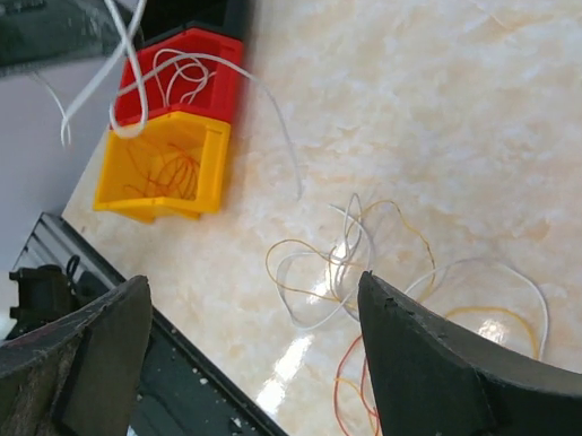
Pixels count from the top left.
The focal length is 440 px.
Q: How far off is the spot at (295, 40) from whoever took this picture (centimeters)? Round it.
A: I'd say 58 centimeters.
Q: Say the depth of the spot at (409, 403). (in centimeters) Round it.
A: 10 centimeters, roughly.
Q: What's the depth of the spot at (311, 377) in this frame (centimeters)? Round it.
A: I'd estimate 44 centimeters.
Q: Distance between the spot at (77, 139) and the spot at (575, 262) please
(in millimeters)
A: ~774 millimeters
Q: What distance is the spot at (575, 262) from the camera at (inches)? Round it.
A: The spot at (575, 262) sits about 14 inches away.
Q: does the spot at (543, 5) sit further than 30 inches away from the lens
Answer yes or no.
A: no
